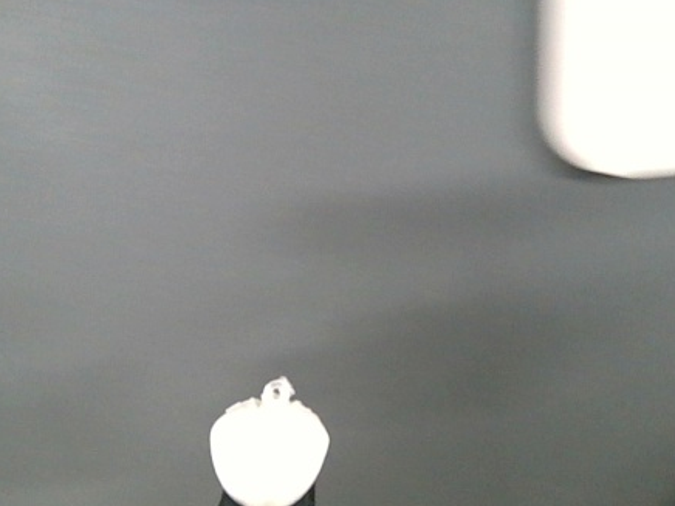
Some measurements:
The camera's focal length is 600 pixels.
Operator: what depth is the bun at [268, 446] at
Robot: approx. 13.4 centimetres
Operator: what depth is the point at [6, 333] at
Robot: approx. 28.9 centimetres
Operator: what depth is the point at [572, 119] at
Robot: approx. 28.8 centimetres
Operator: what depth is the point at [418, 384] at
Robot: approx. 31.8 centimetres
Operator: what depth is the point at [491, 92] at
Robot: approx. 28.8 centimetres
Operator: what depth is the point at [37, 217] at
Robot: approx. 27.8 centimetres
